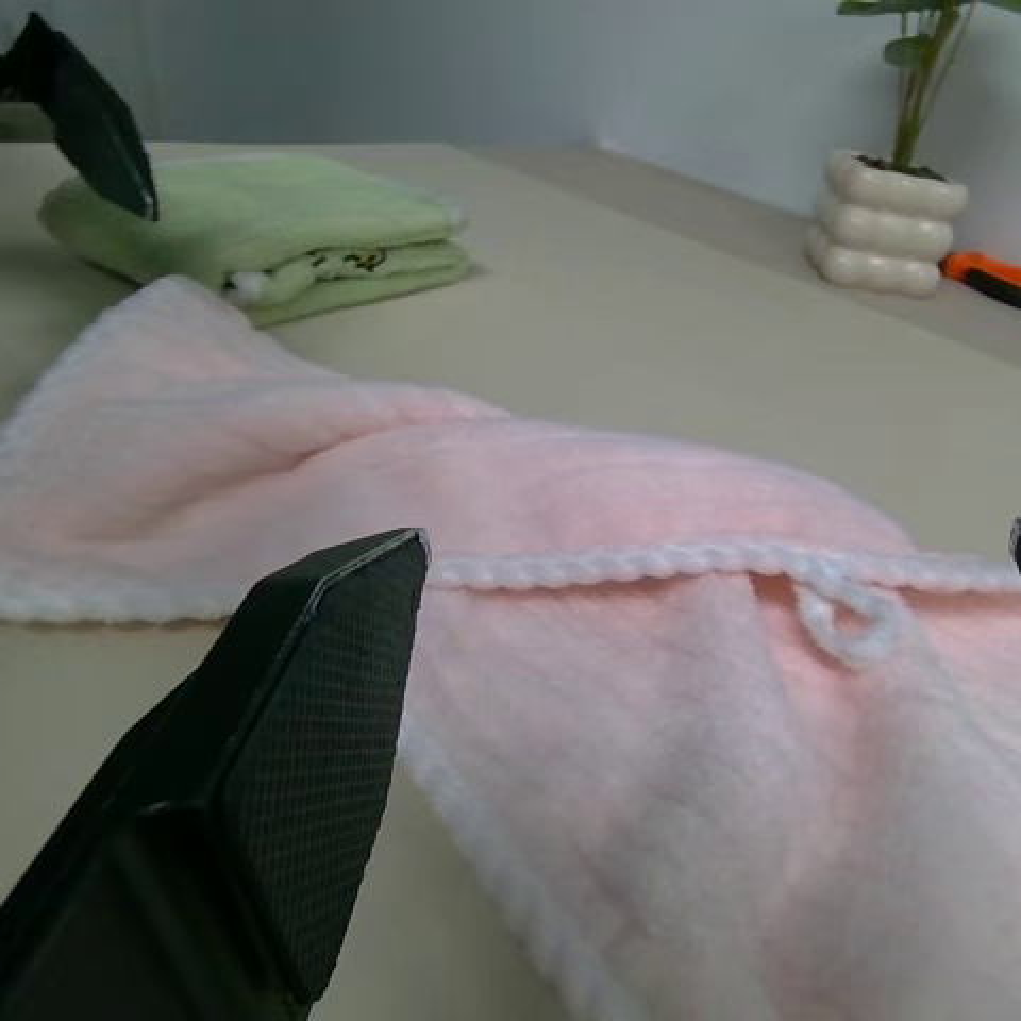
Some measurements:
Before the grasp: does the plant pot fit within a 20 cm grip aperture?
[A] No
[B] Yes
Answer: [B] Yes
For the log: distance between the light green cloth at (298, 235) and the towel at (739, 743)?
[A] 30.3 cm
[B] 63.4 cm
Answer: [A] 30.3 cm
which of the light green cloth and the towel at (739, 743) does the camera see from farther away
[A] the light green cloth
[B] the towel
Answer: [A] the light green cloth
